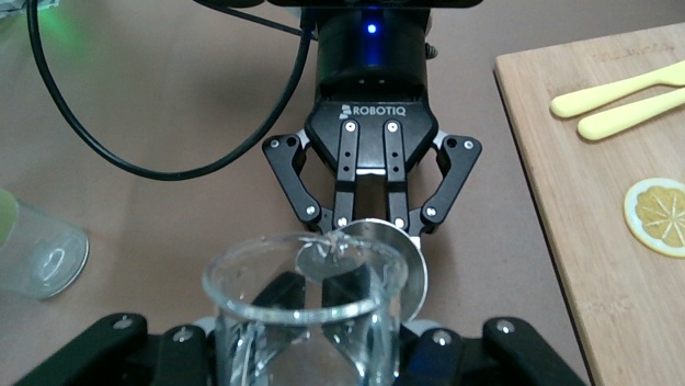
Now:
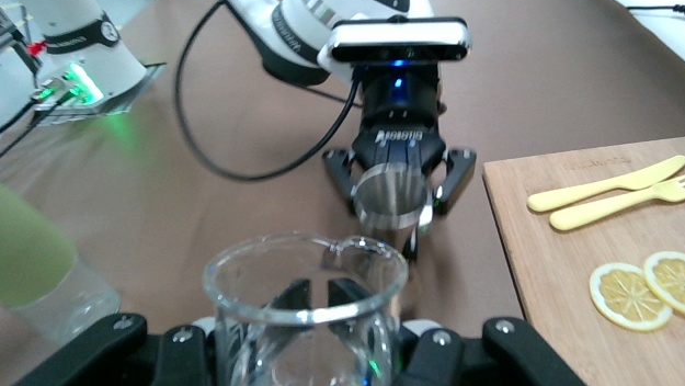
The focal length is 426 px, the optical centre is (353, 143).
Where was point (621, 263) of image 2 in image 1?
[661, 178]
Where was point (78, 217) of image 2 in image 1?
[22, 144]
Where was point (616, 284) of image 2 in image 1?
[655, 204]
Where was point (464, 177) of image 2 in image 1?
moved
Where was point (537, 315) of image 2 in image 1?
[564, 242]
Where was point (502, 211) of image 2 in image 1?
[520, 117]
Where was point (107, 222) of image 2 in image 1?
[58, 147]
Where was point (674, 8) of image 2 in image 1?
out of view
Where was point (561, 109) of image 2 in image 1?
out of view
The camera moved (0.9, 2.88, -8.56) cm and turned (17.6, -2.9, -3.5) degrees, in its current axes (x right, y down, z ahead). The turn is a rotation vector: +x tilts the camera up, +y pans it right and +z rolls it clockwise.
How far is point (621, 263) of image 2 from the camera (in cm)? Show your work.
Match in image 1: (661, 178)
Lens distortion: small
Without the rotation = (661, 178) rotated by (-17.6, 2.9, 3.5) degrees = (717, 345)
Shift in x = 717 − 621 = 96 px
Pixels from centre = 717 − 353 = 364 px
Depth = (focal length × move right − pixels from centre × move ahead) ÷ shift = (426 × 0.9 − 364 × (-8.56)) ÷ 96 = (383.4 − (-3115.84)) ÷ 96 = 3499.24 ÷ 96 = 36.5 cm
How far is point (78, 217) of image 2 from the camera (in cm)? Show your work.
Match in image 1: (22, 144)
Lens distortion: small
Without the rotation = (22, 144) rotated by (-17.6, 2.9, 3.5) degrees = (39, 256)
Shift in x = 39 − 78 = -39 px
Pixels from centre = 39 − 353 = -314 px
Depth = (focal length × move right − pixels from centre × move ahead) ÷ shift = (426 × 0.9 − (-314) × (-8.56)) ÷ (-39) = (383.4 − 2687.84) ÷ (-39) = -2304.44 ÷ (-39) = 59.1 cm
